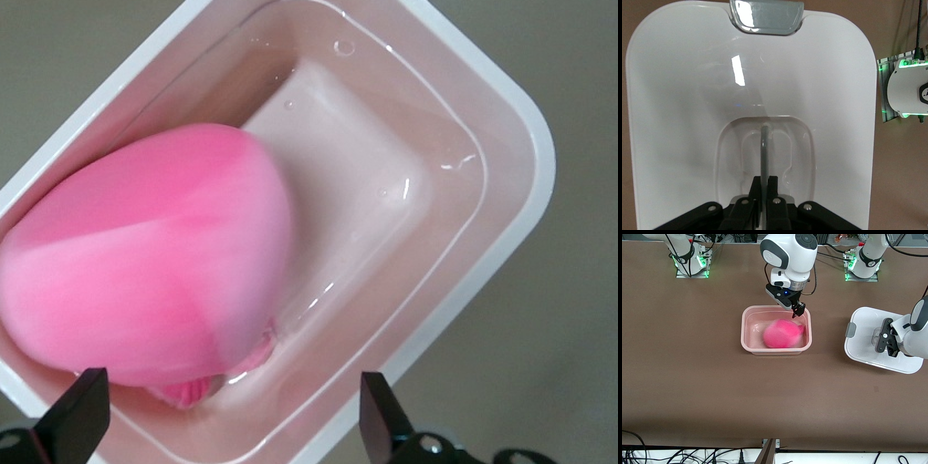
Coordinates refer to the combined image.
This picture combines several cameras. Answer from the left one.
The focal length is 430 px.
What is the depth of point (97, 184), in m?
0.263
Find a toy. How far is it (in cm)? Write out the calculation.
Location: (142, 267)
Opposite edges: (25, 353), (288, 197)
Apparent size = sqrt((288 - 25)^2 + (353 - 197)^2) = 306 px
Physical size: about 18.7 cm
Depth = focal length * physical size / apparent size = 430 * 18.7 / 306 = 26.3 cm
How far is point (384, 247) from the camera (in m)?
0.381
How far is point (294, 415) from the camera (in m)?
0.292
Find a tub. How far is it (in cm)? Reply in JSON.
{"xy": [530, 145], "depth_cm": 24.6}
